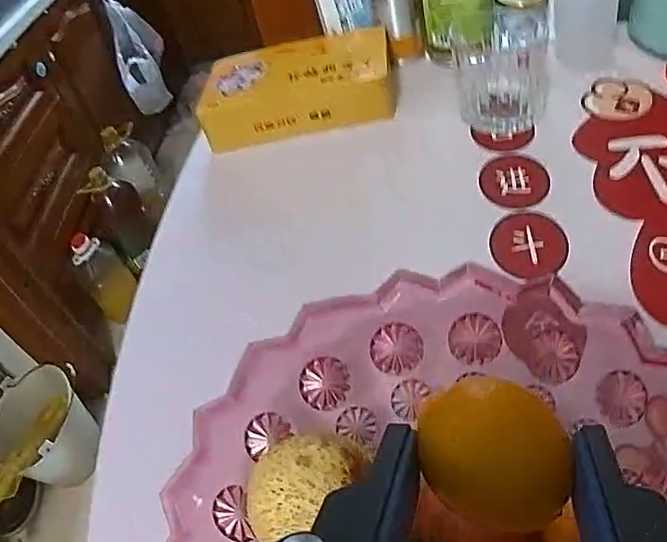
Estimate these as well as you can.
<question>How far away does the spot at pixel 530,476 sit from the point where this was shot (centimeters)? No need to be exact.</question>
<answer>10 centimeters.</answer>
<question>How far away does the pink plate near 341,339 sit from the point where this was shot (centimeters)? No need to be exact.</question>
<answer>31 centimeters.</answer>
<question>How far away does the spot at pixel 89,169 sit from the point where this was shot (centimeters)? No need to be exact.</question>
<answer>148 centimeters.</answer>
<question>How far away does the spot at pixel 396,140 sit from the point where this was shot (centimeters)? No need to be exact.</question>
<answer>49 centimeters.</answer>
